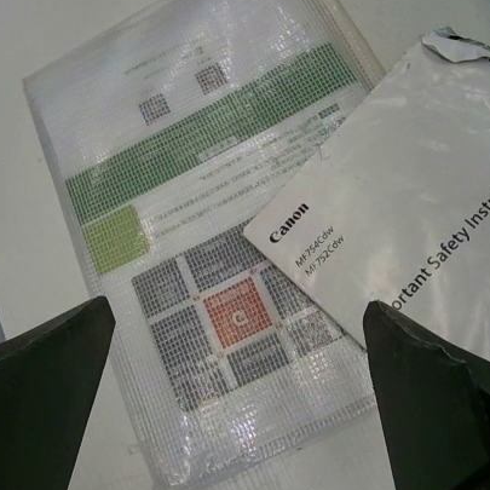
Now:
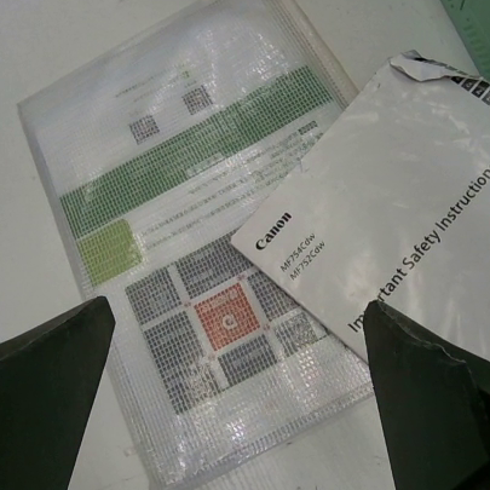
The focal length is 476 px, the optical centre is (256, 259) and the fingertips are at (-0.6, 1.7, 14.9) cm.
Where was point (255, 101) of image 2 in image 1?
[273, 80]
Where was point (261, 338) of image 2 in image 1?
[273, 336]
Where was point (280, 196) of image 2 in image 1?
[297, 186]
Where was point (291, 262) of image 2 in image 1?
[307, 256]
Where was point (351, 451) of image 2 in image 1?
[364, 460]
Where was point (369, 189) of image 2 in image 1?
[394, 180]
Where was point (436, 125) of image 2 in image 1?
[469, 111]
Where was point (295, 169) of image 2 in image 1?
[314, 157]
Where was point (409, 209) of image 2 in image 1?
[437, 204]
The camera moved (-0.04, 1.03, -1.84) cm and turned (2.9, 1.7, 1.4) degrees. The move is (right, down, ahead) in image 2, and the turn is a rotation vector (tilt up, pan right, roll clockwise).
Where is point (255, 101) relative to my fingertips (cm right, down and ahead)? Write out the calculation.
Same point in image 1: (273, 80)
Lens distortion: small
Corrected for the turn = (273, 80) rotated by (-2.9, -1.7, -1.4) degrees = (255, 107)
Parallax in y = 107 − 101 = 6 px, too small to triangulate
Depth by eye ≈ 34.7 cm
Right of the camera = (x − centre x) × depth / focal length = (255 − 256) × 34.7 / 476 = -0.1 cm
Down from the camera = (y − centre y) × depth / focal length = (101 − 259) × 34.7 / 476 = -11.5 cm
Offset = (right, down, depth) − fingertips = (-0.1, -11.5, 34.7) − (-0.6, 1.7, 14.9) = (0.5, -13.2, 19.8) cm
Is that point where the fingertips would close? no
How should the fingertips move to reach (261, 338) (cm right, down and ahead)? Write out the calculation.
Same point in image 1: (273, 336)
Lens distortion: small
Corrected for the turn = (273, 336) rotated by (-2.9, -1.7, -1.4) degrees = (261, 361)
Parallax in y = 361 − 338 = 23 px
Pixels from centre = 361 − 259 = 102 px
Depth = (focal length × move down − pixels from centre × move ahead) / parallax = (476 × 1.03 − 102 × (-1.84)) / 23 = (490.28 − (-187.68)) / 23 = 677.96 / 23 = 29.5 cm
Right of the camera = (x − centre x) × depth / focal length = (261 − 256) × 29.5 / 476 = 0.3 cm
Down from the camera = (y − centre y) × depth / focal length = (338 − 259) × 29.5 / 476 = 4.9 cm
Offset = (right, down, depth) − fingertips = (0.3, 4.9, 29.5) − (-0.6, 1.7, 14.9) = (0.9, 3.2, 14.6) cm
Is that point where the fingertips would close? no
